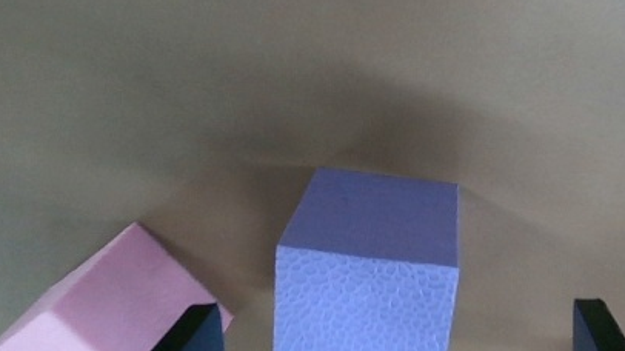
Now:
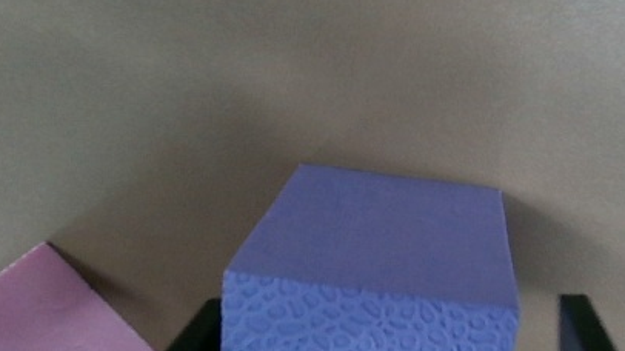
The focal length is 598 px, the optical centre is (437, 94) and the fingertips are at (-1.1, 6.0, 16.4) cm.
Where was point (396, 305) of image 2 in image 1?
[384, 265]
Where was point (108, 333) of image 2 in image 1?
[184, 285]
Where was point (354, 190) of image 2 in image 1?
[356, 187]
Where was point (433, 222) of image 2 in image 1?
[409, 210]
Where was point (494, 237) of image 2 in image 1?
[450, 219]
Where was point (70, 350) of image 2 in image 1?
[161, 296]
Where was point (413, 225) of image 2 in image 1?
[396, 213]
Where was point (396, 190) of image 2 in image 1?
[385, 186]
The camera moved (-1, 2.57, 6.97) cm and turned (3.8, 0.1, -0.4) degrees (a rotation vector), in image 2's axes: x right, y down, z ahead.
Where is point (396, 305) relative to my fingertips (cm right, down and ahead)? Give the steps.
In image 1: (384, 265)
Lens distortion: small
Without the rotation = (384, 265) rotated by (-3.8, -0.1, 0.4) degrees = (380, 308)
Parallax in x = 380 - 396 = -16 px
Pixels from centre = 380 - 437 = -57 px
Depth = (focal length * move right - pixels from centre * move ahead) / parallax = (598 * (-1) - (-57) * 6.97) / (-16) = (-598 - (-397.29)) / (-16) = -200.71 / (-16) = 12.5 cm
Right of the camera = (x - centre x) * depth / focal length = (396 - 437) * 12.5 / 598 = -0.9 cm
Down from the camera = (y - centre y) * depth / focal length = (305 - 94) * 12.5 / 598 = 4.4 cm
From the fingertips = (right, down, depth) - fingertips = (-0.9, 4.4, 12.5) - (-1.1, 6.0, 16.4) = (0.2, -1.6, -3.9) cm
Between the fingers? no
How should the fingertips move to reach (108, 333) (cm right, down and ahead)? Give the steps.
In image 1: (184, 285)
Lens distortion: small
Without the rotation = (184, 285) rotated by (-3.8, -0.1, 0.4) degrees = (175, 328)
Parallax in x = 175 - 108 = 67 px
Pixels from centre = 175 - 437 = -262 px
Depth = (focal length * move right - pixels from centre * move ahead) / parallax = (598 * (-1) - (-262) * 6.97) / 67 = (-598 - (-1826.14)) / 67 = 1228.14 / 67 = 18.3 cm
Right of the camera ≈ -10.2 cm
Down from the camera ≈ 7.4 cm
From the fingertips = (right, down, depth) - fingertips = (-10.2, 7.4, 18.3) - (-1.1, 6.0, 16.4) = (-9.1, 1.4, 1.9) cm
Between the fingers? no
